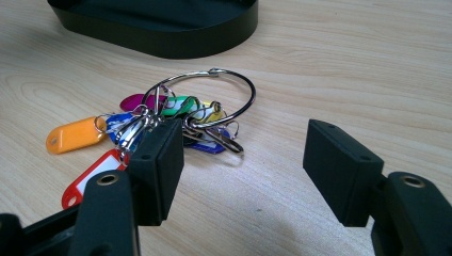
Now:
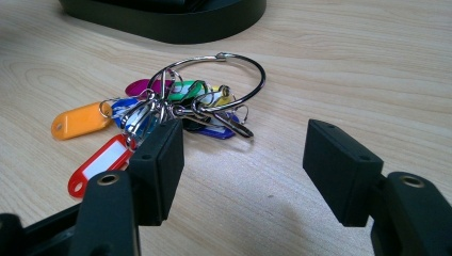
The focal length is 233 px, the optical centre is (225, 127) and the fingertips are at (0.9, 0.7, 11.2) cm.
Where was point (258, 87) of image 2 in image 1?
[249, 102]
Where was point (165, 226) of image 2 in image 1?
[157, 240]
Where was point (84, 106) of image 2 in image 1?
[80, 120]
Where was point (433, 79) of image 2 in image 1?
[414, 96]
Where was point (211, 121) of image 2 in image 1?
[203, 136]
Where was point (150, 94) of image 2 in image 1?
[144, 110]
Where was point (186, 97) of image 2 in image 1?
[178, 113]
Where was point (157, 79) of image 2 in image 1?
[151, 94]
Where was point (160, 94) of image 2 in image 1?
[153, 110]
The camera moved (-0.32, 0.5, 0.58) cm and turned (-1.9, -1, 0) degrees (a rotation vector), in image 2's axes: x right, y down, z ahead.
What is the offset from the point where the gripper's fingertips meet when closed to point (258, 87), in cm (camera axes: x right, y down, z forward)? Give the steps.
Match in image 1: (249, 102)
Lens distortion: small
Corrected for the turn = (249, 102) rotated by (1.9, 1, 0) degrees = (253, 94)
Parallax in y = 94 - 87 = 7 px, too small to triangulate
Depth: about 15.2 cm
Right of the camera = (x - centre x) * depth / focal length = (258 - 225) * 15.2 / 233 = 2.2 cm
Down from the camera = (y - centre y) * depth / focal length = (87 - 127) * 15.2 / 233 = -2.6 cm
From the fingertips = (right, down, depth) - fingertips = (2.2, -2.6, 15.2) - (0.9, 0.7, 11.2) = (1.3, -3.3, 4.0) cm
Between the fingers? no
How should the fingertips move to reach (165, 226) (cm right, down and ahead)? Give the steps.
Match in image 1: (157, 240)
Lens distortion: small
Corrected for the turn = (157, 240) rotated by (1.9, 1, 0) degrees = (162, 230)
Parallax in y = 230 - 226 = 4 px, too small to triangulate
Depth: about 12.1 cm
Right of the camera = (x - centre x) * depth / focal length = (165 - 225) * 12.1 / 233 = -3.1 cm
Down from the camera = (y - centre y) * depth / focal length = (226 - 127) * 12.1 / 233 = 5.1 cm
From the fingertips = (right, down, depth) - fingertips = (-3.1, 5.1, 12.1) - (0.9, 0.7, 11.2) = (-4.0, 4.4, 0.9) cm
Between the fingers? no
